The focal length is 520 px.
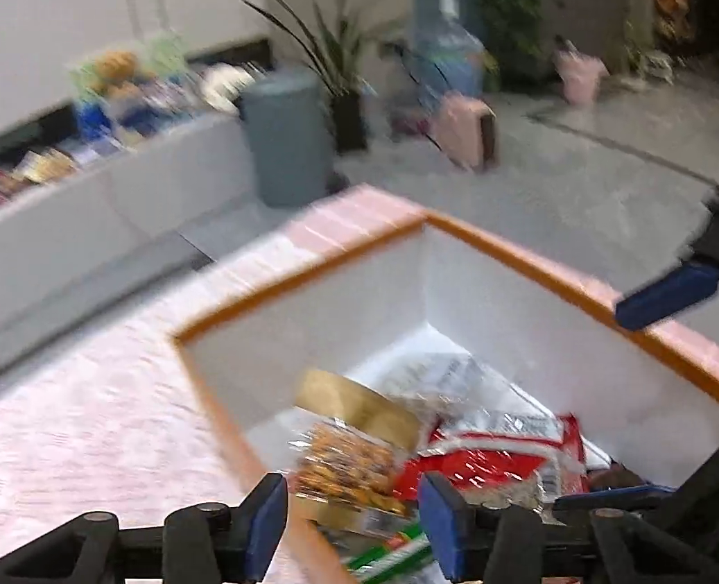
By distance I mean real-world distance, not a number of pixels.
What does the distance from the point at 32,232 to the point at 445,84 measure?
1.690 m

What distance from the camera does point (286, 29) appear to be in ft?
5.360

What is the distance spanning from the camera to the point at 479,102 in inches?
62.70

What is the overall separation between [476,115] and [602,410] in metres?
1.396

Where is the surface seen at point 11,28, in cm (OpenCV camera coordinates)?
(-99.7, -82.2, 112.2)

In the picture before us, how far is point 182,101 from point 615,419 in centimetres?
154.1

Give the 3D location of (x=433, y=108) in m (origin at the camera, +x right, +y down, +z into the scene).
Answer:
(0.324, -0.815, 2.176)

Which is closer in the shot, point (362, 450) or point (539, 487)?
point (539, 487)

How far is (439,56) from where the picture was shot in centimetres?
204.0

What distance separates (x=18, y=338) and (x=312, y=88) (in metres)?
1.075

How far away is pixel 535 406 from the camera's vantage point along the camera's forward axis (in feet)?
1.214

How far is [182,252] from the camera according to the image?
144.2 centimetres

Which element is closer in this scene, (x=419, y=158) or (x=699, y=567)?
(x=699, y=567)

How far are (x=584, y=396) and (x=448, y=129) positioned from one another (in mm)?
1489

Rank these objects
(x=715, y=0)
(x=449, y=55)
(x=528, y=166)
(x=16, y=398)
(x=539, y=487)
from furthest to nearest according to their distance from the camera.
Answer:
(x=715, y=0) > (x=449, y=55) > (x=528, y=166) > (x=16, y=398) > (x=539, y=487)

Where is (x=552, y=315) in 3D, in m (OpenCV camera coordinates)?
(0.125, 0.013, 0.322)

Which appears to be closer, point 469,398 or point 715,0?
point 469,398

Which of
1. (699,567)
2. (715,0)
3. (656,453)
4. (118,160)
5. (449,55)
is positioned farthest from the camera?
(715,0)

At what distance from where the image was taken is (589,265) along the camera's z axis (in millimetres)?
1196

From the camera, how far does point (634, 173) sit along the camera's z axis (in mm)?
1631

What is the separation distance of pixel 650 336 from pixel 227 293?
0.400 meters

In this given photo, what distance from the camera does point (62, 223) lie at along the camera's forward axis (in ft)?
4.162

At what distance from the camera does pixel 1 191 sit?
1255 mm
